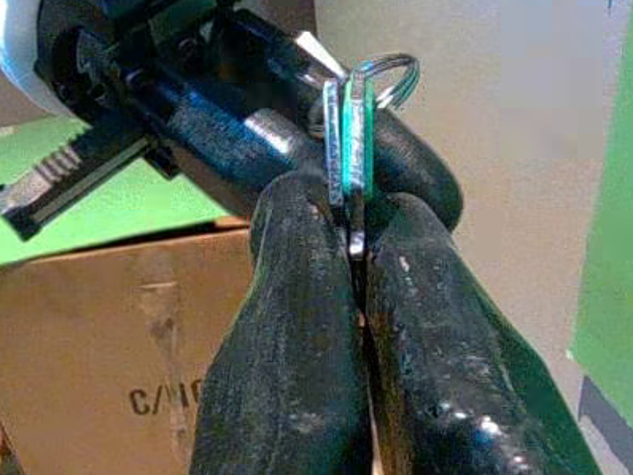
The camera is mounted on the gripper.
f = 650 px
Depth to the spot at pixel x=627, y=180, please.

About 30.8 cm

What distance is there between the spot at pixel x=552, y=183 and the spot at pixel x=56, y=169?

About 32.1 cm

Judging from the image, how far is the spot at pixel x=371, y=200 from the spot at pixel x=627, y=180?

About 25.9 cm

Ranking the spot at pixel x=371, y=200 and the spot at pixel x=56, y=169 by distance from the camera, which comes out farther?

The spot at pixel x=56, y=169

